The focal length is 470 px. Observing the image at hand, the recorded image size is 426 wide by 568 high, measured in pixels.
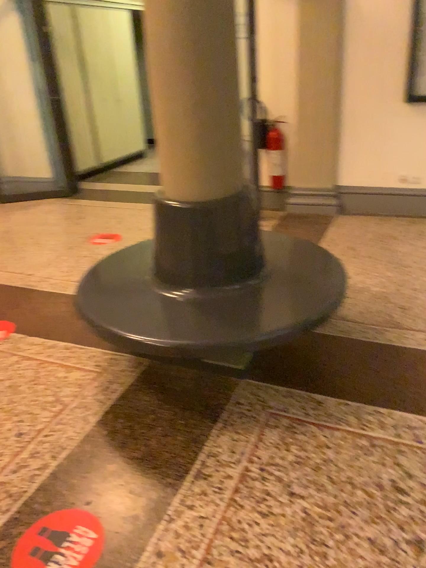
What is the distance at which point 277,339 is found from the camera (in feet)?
6.18

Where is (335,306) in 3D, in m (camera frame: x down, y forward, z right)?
(0.12, 2.07, 0.54)

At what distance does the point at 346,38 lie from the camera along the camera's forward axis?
403 cm

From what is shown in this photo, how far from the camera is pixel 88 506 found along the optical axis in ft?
5.56

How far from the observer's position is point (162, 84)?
6.58 ft

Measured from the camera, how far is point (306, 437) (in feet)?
6.36

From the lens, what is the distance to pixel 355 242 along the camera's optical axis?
3.88 m

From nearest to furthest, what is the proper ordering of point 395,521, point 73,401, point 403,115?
1. point 395,521
2. point 73,401
3. point 403,115

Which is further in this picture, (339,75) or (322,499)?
(339,75)

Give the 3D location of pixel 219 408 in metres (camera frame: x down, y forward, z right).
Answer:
(0.59, 2.14, 0.03)

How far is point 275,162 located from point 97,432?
10.4 ft

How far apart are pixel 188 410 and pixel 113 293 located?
2.18 ft

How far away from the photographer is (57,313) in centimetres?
310

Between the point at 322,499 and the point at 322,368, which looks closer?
the point at 322,499

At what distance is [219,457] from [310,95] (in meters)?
3.55

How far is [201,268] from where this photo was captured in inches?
84.6

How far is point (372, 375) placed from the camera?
2.28 m

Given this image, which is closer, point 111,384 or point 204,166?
point 204,166

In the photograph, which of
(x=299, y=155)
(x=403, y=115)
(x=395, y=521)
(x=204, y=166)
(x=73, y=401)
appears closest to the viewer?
(x=395, y=521)

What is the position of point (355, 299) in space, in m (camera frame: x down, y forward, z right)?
(0.14, 2.96, 0.90)

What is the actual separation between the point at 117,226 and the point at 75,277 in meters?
1.14

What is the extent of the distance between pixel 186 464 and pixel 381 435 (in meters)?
0.80

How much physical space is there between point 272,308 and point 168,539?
0.97 m
